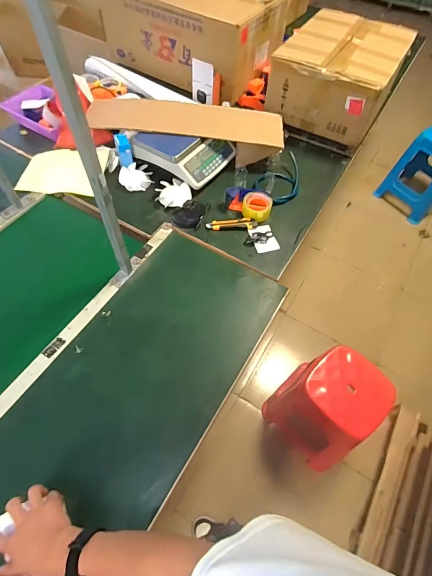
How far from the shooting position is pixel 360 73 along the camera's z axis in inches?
41.32

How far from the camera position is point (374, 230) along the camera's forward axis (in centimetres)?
204.3

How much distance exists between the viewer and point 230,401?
4.551 ft

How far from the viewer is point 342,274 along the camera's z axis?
1.738 meters

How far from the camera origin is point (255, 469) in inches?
49.78

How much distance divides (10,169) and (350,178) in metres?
1.851

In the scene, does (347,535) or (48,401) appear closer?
(48,401)

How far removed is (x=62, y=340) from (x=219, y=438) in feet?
2.683

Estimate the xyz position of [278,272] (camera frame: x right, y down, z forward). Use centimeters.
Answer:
(17.9, -4.4, 92.3)

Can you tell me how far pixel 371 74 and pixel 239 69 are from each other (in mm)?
481

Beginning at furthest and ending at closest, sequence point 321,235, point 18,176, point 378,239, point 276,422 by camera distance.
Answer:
point 378,239
point 321,235
point 276,422
point 18,176

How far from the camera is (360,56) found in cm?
110.0

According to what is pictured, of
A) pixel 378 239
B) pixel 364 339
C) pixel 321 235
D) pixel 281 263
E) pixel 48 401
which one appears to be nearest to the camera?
pixel 48 401

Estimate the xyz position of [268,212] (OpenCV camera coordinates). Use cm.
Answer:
(16.2, -23.5, 100.5)

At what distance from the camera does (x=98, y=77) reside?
1306 mm

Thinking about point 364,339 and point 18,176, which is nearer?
point 18,176

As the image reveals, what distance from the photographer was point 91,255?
3.899 feet

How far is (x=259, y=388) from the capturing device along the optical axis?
1.418 m

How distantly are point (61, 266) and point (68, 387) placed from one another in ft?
1.775

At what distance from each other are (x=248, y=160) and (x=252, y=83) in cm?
46.9

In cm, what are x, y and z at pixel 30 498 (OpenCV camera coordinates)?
(-29.3, 33.3, 51.2)

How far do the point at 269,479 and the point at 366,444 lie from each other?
0.406 meters

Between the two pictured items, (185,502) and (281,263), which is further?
(185,502)
